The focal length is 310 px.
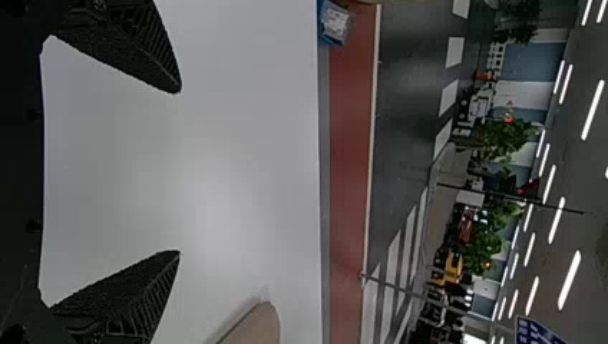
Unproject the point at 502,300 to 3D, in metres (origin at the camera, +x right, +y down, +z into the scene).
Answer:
(5.365, 3.507, 8.313)

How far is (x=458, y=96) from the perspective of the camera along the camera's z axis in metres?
7.50

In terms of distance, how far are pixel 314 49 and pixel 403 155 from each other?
401.9 cm

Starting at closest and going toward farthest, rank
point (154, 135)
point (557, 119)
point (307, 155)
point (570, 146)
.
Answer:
point (154, 135), point (307, 155), point (570, 146), point (557, 119)

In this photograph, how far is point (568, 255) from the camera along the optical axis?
5625mm

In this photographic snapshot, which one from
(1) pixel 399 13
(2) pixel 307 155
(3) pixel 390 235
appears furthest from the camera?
(3) pixel 390 235

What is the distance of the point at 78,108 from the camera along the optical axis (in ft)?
0.74

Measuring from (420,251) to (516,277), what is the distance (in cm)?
322.4

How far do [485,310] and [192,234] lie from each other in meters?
10.40

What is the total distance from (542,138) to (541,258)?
4.58 metres

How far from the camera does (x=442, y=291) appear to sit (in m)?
7.47

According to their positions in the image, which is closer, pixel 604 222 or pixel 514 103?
pixel 604 222

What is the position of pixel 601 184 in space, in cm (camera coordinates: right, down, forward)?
(499.7, 22.6, 517.2)

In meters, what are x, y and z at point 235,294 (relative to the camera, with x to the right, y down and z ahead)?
(-0.093, 0.168, 0.420)

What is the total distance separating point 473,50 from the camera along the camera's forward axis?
27.414 feet

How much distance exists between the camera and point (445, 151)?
7074mm

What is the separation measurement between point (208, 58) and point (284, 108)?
5.66 inches

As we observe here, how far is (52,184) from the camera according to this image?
0.724 ft

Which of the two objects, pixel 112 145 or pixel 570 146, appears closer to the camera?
pixel 112 145

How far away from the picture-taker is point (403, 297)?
223.22 inches

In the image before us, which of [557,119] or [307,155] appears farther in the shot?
[557,119]

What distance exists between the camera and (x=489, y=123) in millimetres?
8449

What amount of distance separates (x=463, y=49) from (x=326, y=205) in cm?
648.5
